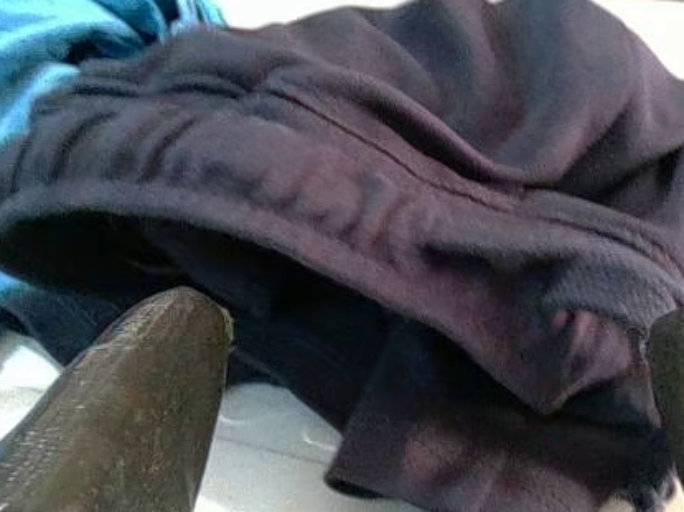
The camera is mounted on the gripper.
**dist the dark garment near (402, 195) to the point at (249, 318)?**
5.5 centimeters

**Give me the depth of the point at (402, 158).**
15.3 centimeters

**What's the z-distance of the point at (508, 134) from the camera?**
18.2 centimeters

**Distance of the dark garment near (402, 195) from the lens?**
14.0 centimeters

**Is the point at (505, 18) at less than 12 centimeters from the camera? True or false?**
false

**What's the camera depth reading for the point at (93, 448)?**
6.3 centimeters

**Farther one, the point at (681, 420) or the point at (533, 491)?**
the point at (533, 491)

